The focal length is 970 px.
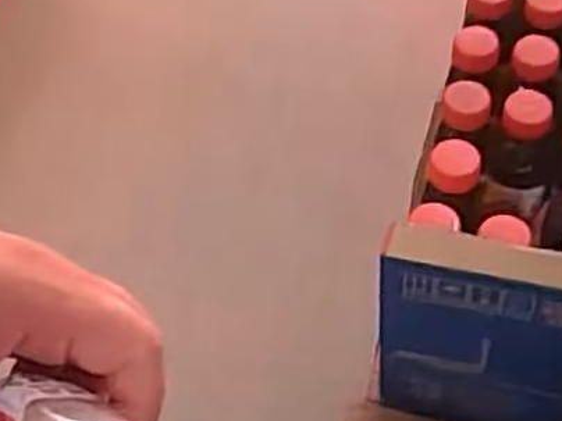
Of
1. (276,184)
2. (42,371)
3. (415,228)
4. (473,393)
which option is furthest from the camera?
(276,184)

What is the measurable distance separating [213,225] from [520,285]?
4.253 feet

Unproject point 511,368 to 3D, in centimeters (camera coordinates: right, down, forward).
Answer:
(17.9, 12.4, 74.2)

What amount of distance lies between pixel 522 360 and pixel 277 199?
3.870 feet

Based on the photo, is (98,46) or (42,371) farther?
(98,46)

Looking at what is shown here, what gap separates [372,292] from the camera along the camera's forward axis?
1.80 m

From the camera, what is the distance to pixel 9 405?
316 millimetres

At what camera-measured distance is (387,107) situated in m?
1.91

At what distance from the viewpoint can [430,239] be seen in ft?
2.24

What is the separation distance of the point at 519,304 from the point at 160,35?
148.9 centimetres

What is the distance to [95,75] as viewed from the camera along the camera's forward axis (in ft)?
6.64

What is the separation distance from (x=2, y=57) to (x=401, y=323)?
1480 mm

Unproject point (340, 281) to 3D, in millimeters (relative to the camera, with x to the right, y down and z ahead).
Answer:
(111, 133, 1813)

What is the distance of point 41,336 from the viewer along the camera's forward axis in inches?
12.68

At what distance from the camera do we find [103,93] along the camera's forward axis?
6.612 feet

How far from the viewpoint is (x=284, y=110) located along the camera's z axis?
1915 millimetres

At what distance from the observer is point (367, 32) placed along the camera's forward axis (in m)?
1.97

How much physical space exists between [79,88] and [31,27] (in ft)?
0.50

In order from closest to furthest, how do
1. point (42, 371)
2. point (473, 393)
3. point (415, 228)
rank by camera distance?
1. point (42, 371)
2. point (415, 228)
3. point (473, 393)

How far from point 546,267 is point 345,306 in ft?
3.76

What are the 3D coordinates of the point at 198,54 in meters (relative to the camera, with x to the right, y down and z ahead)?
(-0.165, -0.314, 1.984)

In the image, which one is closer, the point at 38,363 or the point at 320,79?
the point at 38,363

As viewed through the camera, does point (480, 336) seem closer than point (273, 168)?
Yes
